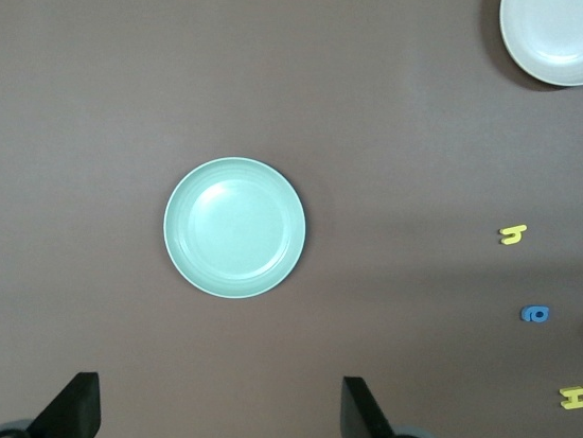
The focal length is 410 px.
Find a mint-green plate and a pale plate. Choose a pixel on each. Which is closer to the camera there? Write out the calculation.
Mint-green plate: at (233, 217), depth ≈ 59.8 cm
Pale plate: at (542, 13), depth ≈ 54.0 cm
Comparison: 54.0 < 59.8
Answer: pale plate
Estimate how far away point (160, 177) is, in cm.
59.9
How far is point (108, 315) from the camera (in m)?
0.633
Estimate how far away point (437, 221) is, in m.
0.592
